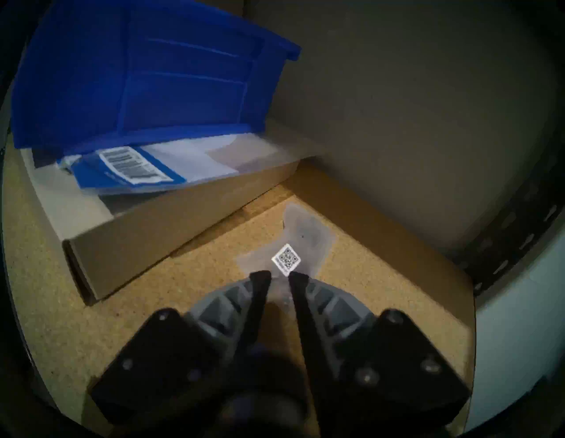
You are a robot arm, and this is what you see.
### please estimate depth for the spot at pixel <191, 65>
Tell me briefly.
The distance from the camera to the spot at pixel <191, 65> is 0.11 metres.

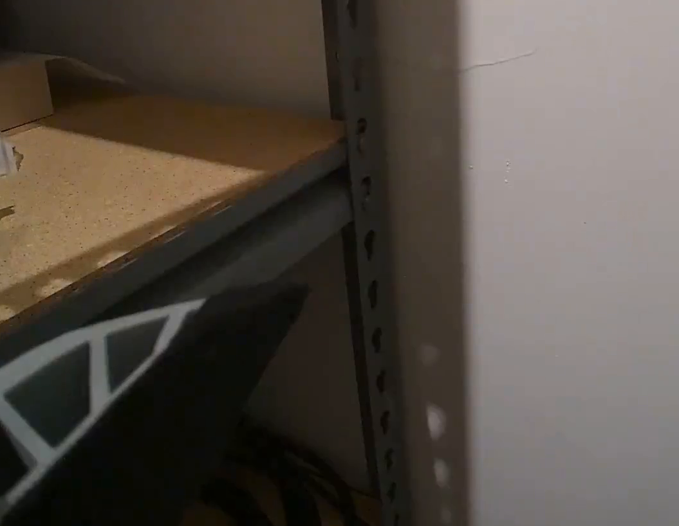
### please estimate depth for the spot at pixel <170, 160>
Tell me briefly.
The distance from the camera to the spot at pixel <170, 160> is 0.36 metres.

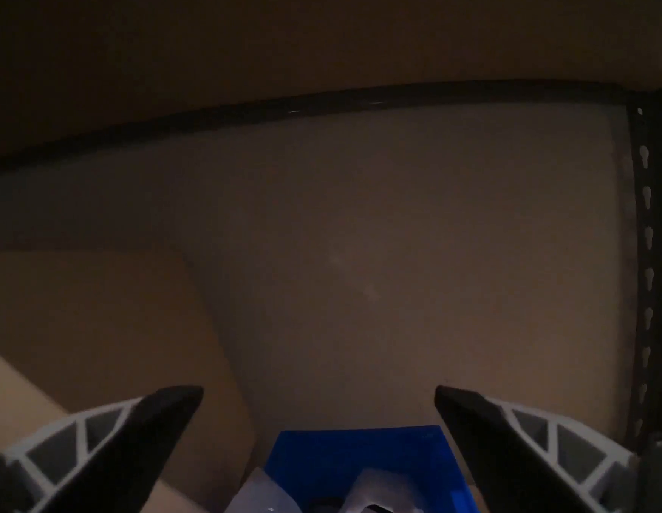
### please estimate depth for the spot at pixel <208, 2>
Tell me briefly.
The distance from the camera to the spot at pixel <208, 2> is 0.17 metres.

